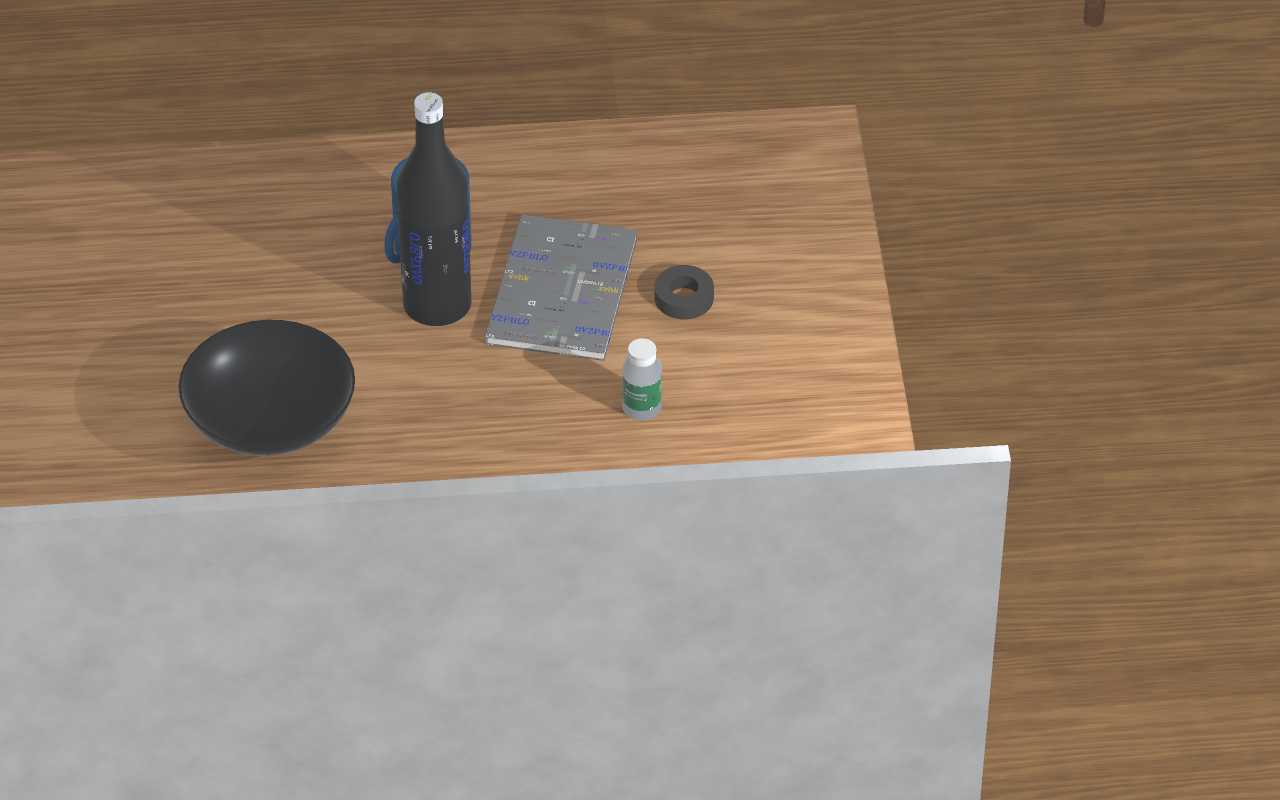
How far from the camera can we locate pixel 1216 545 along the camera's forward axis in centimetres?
567.5

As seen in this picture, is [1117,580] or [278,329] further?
[1117,580]

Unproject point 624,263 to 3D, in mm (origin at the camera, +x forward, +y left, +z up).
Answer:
(5050, 17, 152)

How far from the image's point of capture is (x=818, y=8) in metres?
6.36

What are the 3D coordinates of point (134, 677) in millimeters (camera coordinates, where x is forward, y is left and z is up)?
(4343, 483, -265)

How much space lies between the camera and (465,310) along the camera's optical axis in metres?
5.01

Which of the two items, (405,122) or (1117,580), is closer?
(1117,580)

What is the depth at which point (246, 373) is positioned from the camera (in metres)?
4.94

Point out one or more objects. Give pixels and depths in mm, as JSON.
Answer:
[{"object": "bowl", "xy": [267, 386], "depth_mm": 4932}, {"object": "bottle", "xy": [642, 381], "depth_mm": 4859}]

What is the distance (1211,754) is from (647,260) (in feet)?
3.17

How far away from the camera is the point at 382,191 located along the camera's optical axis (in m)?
5.15

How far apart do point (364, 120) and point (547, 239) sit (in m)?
1.18

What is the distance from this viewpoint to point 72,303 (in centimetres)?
502.3

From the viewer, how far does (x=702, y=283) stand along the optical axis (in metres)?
5.02

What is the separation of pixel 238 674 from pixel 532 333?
2.481 feet

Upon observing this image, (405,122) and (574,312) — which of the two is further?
(405,122)

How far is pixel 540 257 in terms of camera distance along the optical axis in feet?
16.59

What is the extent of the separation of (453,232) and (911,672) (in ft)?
2.62
